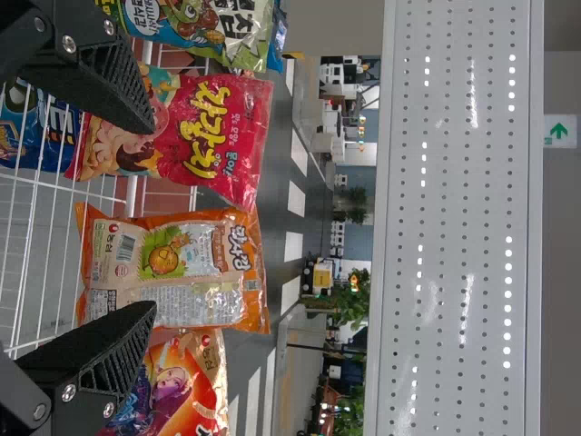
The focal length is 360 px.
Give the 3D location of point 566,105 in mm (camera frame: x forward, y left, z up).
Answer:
(2153, -1654, 671)

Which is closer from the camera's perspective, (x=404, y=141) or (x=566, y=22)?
(x=404, y=141)

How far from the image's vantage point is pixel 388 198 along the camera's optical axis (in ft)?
1.455

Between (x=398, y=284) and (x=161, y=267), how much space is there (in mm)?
280

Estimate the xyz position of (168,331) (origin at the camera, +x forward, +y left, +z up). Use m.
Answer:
(0.438, 0.155, -0.143)

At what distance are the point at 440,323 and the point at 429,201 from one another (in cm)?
14.6

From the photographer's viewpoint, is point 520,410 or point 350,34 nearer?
point 520,410

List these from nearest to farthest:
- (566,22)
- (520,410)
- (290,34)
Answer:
(520,410) → (566,22) → (290,34)

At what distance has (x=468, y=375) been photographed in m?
0.406

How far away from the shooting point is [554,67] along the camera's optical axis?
2177 mm

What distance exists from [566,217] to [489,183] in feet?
7.151

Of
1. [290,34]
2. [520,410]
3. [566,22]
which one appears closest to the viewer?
[520,410]

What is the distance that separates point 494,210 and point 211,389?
400 mm

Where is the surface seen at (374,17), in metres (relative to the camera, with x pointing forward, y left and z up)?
(2.105, -0.473, 1.177)

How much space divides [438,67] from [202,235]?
1.184ft

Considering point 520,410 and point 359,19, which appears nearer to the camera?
point 520,410

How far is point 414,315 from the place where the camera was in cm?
42.4

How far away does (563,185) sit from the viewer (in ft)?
7.097

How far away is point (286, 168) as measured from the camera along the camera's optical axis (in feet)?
18.791

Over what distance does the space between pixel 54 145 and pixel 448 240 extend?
499 millimetres

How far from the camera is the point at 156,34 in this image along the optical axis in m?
0.425

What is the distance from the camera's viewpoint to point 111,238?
1.340 ft

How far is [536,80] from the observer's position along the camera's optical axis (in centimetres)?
42.5
